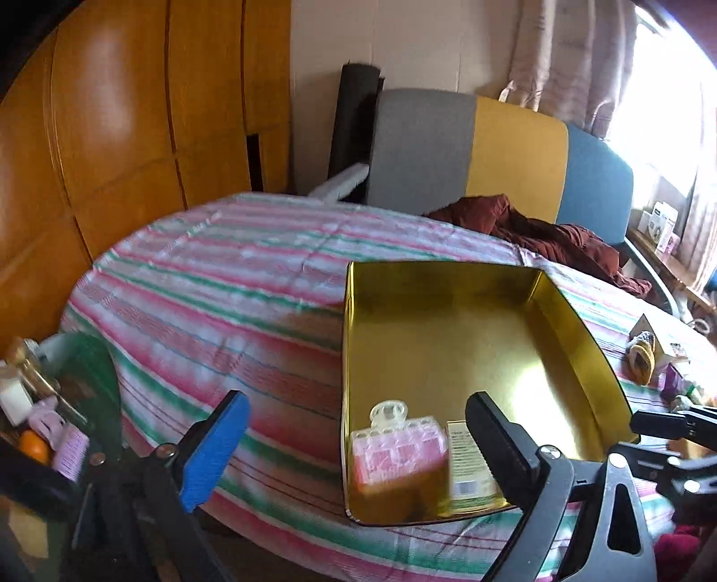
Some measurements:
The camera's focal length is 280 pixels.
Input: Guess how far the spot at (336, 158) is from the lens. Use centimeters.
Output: 104cm.
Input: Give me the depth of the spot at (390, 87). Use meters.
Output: 0.91m.
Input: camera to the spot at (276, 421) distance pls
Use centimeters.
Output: 23cm.
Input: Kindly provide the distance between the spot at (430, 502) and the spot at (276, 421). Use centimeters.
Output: 15cm.
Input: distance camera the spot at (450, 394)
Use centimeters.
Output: 25cm.
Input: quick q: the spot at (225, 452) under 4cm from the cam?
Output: No.
